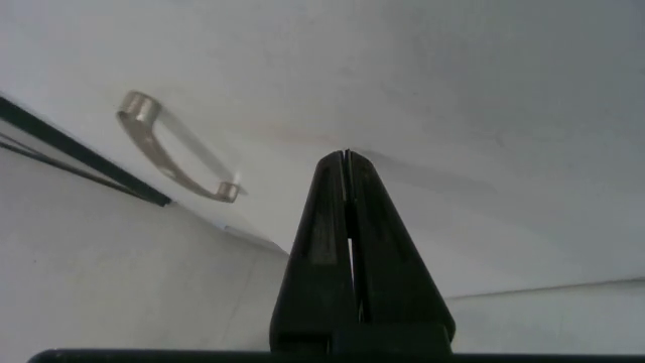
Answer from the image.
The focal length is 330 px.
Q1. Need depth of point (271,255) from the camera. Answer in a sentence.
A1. The range from the camera to point (271,255) is 816 millimetres.

